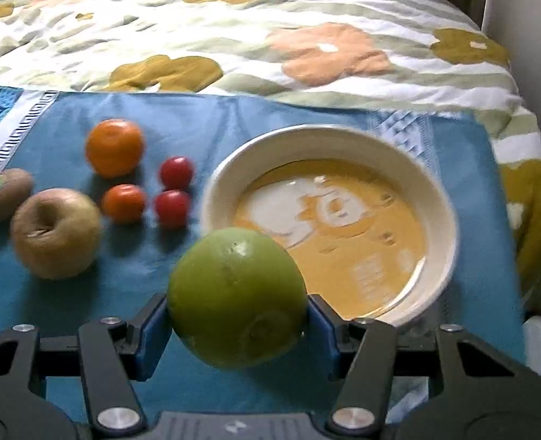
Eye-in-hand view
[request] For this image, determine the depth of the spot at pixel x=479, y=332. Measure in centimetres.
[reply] 26.7
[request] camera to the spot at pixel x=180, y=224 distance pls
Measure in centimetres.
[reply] 31.8
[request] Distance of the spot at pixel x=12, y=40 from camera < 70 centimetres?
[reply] no
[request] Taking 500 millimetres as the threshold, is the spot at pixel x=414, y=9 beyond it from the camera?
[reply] yes
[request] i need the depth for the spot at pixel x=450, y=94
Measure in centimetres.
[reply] 75.2
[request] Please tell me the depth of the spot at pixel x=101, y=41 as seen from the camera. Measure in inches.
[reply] 36.0
